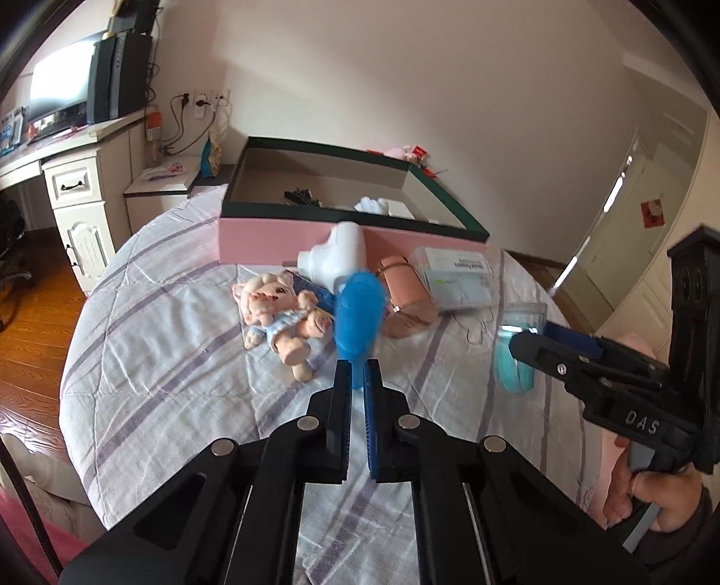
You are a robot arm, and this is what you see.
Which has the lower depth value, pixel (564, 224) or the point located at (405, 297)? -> The point located at (405, 297).
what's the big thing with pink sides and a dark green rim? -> an open box
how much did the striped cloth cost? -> can't tell from the photo
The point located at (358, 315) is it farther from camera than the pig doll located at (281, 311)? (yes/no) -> No.
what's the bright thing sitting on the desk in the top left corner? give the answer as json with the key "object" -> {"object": "computer monitor"}
